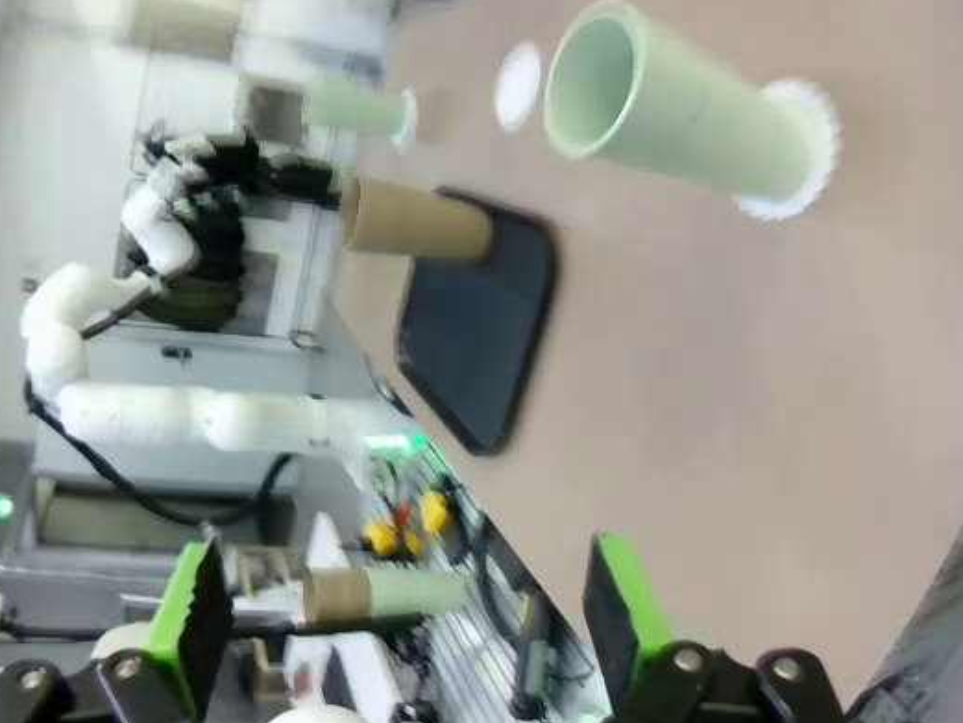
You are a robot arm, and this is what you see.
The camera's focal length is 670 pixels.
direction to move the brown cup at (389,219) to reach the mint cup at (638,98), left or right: right
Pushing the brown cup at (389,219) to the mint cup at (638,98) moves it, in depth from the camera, closer
